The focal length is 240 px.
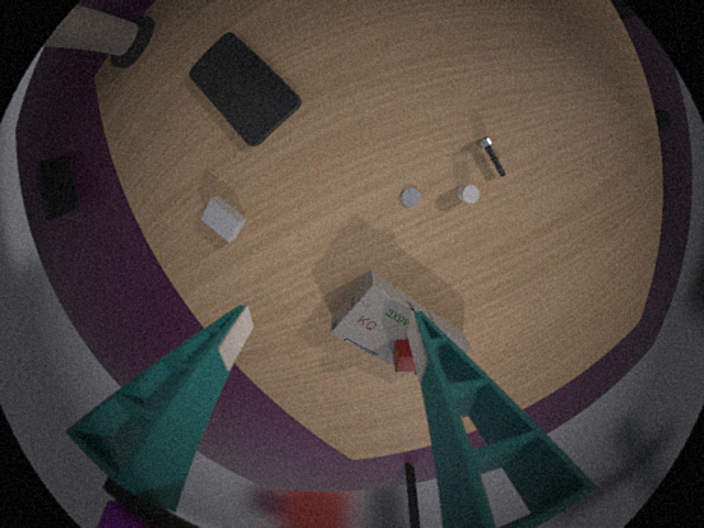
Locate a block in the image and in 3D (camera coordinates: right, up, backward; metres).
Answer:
[403,356], at (0.054, -0.098, -0.232)

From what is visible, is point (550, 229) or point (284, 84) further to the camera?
point (550, 229)

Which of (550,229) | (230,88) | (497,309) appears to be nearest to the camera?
(230,88)

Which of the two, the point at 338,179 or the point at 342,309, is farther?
the point at 342,309

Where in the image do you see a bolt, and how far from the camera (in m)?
(491,154), 0.191 m

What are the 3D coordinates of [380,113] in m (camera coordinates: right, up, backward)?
(0.027, 0.143, -0.191)

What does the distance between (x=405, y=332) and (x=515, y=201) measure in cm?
19.8

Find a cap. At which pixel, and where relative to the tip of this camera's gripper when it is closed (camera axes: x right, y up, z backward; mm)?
[468, 193], offset (126, 98, -91)

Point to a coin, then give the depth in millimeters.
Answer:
(410, 197), 222 millimeters

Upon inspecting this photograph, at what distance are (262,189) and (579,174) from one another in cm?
39.9

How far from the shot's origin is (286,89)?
0.175 m

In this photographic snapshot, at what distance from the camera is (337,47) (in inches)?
6.37

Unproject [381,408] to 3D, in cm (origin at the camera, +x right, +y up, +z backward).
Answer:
(5.3, -26.4, -37.1)

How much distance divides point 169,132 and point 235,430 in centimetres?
283.3

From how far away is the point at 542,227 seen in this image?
0.744 ft

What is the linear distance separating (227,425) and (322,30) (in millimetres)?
2933

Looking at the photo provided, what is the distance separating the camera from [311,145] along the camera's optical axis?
206 mm

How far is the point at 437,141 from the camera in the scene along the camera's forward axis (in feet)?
0.654

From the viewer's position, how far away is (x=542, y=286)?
0.261 metres

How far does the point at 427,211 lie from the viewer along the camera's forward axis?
0.752 feet

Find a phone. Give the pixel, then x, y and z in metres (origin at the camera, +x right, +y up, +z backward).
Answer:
(244, 89), at (-0.107, 0.174, -0.173)

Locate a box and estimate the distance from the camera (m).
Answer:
(383, 319), 0.246 m

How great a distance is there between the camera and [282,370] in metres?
0.334
